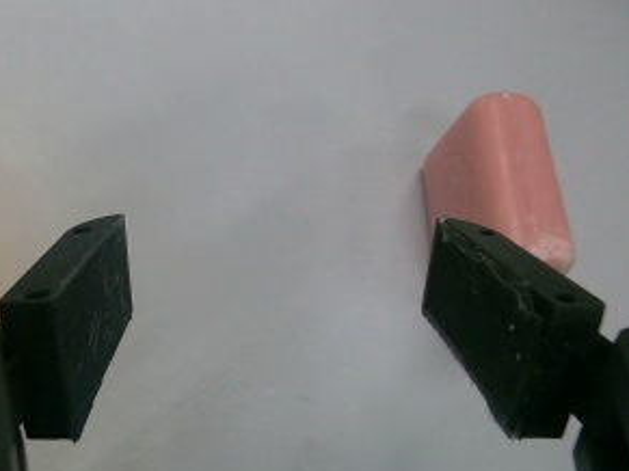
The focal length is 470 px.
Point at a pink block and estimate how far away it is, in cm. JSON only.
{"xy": [491, 189], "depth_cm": 17.0}
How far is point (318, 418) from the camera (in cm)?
18.1
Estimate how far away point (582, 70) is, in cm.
26.5
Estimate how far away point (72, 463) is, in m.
0.168
